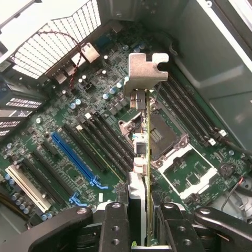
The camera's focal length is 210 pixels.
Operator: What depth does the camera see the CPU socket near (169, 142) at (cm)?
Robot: I'd estimate 31.5 cm.
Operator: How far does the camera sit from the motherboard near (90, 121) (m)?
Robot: The depth is 0.305 m.
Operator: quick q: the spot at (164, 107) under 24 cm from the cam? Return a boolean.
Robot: False
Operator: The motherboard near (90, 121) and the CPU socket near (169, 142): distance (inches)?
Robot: 4.8 in
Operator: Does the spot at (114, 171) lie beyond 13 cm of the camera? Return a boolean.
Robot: True
